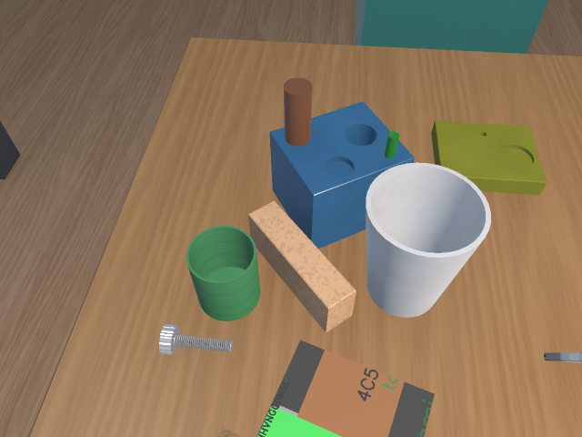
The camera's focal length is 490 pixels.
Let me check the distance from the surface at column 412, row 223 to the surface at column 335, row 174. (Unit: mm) 64 mm
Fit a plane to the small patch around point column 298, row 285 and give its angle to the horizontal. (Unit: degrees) 90°
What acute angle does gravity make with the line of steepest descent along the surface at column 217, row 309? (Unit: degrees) 0°
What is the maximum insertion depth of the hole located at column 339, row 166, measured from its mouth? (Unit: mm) 5 mm
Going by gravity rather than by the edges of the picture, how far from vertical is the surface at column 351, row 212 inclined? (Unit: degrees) 0°
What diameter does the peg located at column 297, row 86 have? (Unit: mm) 19 mm
